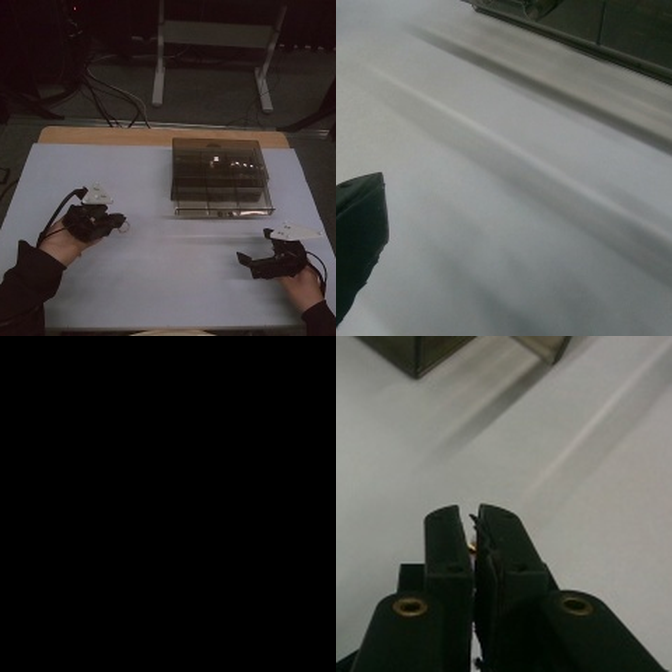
Question: Camera distance of the box near <407, 336> in millimetres? Digits only.
Answer: 244

Question: What distance separates the spot at pixel <483, 483> from the camera in millimetres? Digits only.
Answer: 240

Question: What depth does the camera see the spot at pixel <625, 536> at in millimetres? Digits only.
Answer: 242

Question: From the camera, how far is the spot at pixel <613, 439> in millimetres? Digits only.
Answer: 275

Question: how far between the spot at pixel <408, 530> and the box near <407, 336>
Answer in millimetres. Digits only.
Answer: 117

Question: Of the two, the spot at pixel <460, 496> and the spot at pixel <558, 655>, which is closest to the camera?
Answer: spot at pixel <558, 655>

Question: Along the viewing direction, how far away is the spot at pixel <408, 530> in millimetres? Digits only.
Answer: 216

Question: Quick check: how far is the spot at pixel <613, 439> from the spot at pixel <625, 536> in millimetres? Digits only.
Answer: 67

